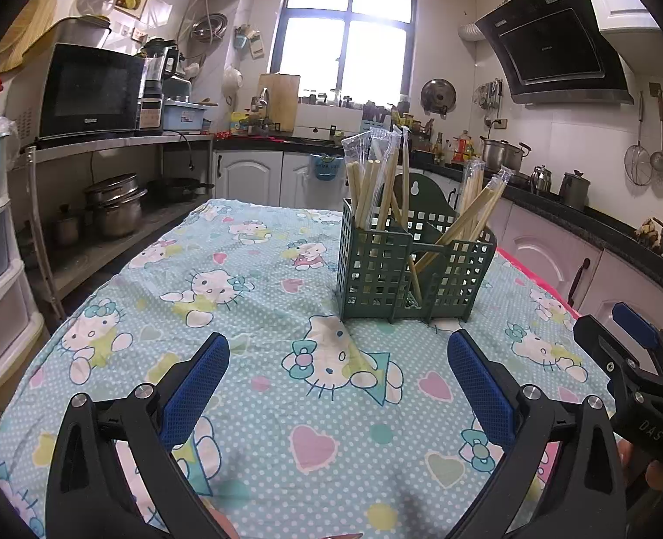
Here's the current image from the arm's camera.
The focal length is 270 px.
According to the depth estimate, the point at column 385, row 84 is 173 centimeters from the camera.
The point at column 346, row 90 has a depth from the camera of 176 centimeters.
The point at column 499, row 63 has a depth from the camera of 122 centimeters.
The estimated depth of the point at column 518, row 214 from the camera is 67 centimeters.
